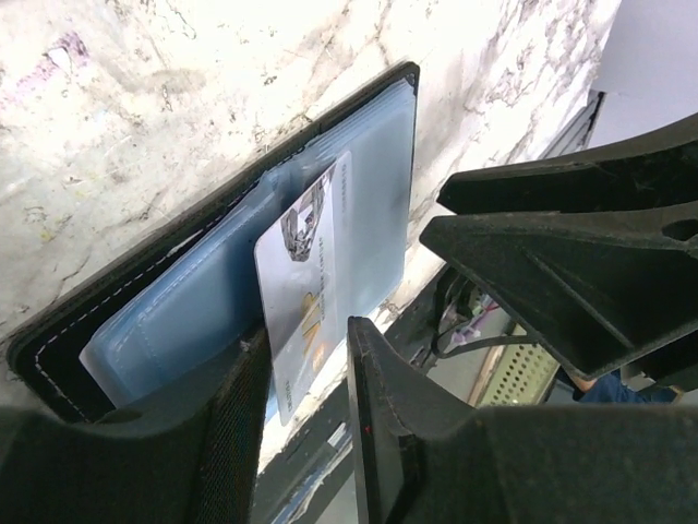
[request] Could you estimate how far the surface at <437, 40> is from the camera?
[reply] ~192 millimeters
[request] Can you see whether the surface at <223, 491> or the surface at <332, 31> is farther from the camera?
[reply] The surface at <332, 31>
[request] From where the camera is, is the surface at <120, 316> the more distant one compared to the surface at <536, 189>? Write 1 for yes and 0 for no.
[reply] 0
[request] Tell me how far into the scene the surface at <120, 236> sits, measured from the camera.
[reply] ~104 millimeters
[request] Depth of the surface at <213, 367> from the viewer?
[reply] ~100 millimeters
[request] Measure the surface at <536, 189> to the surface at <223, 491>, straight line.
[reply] ~155 millimeters
